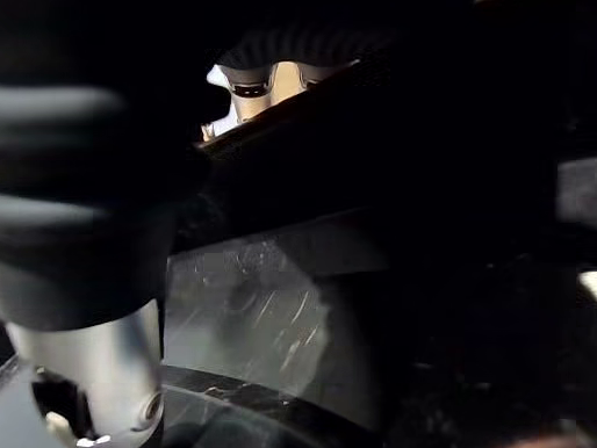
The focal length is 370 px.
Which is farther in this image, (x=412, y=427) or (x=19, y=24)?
(x=412, y=427)

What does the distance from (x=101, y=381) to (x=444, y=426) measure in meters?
0.080

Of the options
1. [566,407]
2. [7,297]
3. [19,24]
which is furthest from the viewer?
[566,407]

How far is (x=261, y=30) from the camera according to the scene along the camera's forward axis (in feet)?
0.254

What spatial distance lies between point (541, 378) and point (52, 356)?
109 millimetres

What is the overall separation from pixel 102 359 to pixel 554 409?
9.9 centimetres

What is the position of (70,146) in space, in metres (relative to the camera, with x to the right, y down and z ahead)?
(-0.029, -0.010, 0.047)

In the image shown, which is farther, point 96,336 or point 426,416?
point 426,416

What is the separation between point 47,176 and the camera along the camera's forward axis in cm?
4.9

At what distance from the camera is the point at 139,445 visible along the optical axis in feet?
0.274

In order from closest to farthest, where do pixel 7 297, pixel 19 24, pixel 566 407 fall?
pixel 19 24
pixel 7 297
pixel 566 407

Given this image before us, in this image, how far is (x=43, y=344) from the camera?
6.6 cm

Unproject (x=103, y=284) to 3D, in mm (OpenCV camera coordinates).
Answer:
(-33, 10, 62)

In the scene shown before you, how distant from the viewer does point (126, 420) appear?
0.079 meters

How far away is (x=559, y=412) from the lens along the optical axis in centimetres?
8.3

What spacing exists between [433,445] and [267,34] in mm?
103

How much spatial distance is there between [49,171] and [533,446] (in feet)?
0.347

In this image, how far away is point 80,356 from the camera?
0.226 feet

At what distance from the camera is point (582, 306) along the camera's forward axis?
0.100 meters

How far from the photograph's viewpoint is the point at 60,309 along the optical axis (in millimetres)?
62

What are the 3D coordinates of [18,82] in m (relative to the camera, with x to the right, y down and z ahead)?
(-0.033, -0.017, 0.044)

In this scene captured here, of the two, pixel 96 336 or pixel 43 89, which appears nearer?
pixel 43 89

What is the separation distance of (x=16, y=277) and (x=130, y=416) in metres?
0.041
